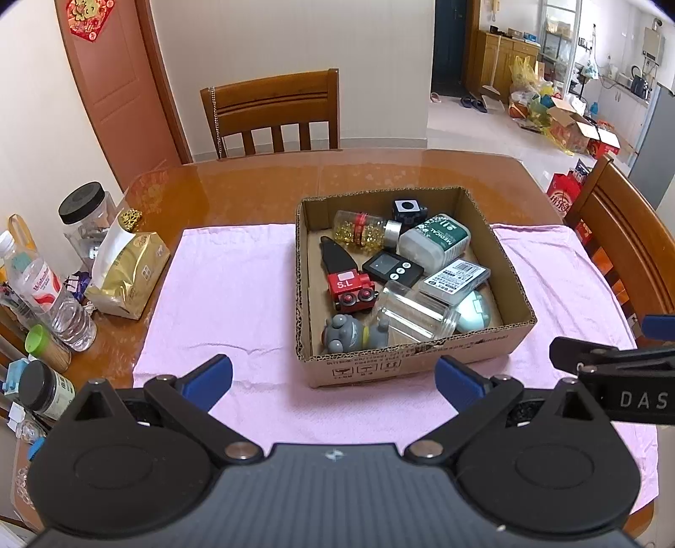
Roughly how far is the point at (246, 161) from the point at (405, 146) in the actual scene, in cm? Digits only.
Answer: 181.2
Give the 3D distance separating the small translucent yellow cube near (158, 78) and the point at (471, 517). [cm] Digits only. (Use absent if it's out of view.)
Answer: absent
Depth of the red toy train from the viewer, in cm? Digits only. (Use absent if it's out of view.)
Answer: 35.7
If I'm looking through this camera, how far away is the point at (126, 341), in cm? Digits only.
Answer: 37.8
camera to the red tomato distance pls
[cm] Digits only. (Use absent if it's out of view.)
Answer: absent
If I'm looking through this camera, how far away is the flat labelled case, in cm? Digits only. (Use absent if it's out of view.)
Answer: 36.0
